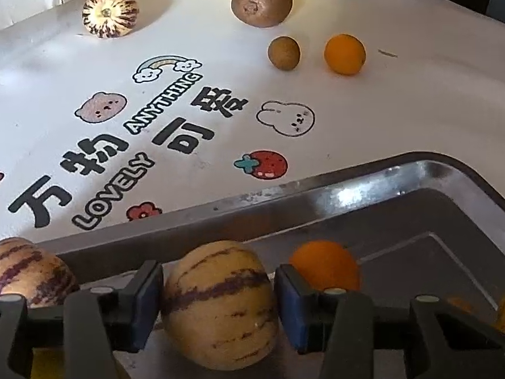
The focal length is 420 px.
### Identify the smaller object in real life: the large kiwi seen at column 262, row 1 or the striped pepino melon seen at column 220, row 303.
striped pepino melon

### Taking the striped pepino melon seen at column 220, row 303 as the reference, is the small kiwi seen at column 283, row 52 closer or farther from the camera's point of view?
farther

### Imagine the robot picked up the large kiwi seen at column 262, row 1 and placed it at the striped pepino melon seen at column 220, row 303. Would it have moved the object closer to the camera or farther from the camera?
closer

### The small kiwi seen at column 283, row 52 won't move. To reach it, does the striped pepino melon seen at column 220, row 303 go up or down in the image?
up

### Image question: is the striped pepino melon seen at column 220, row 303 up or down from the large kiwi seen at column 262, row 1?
down

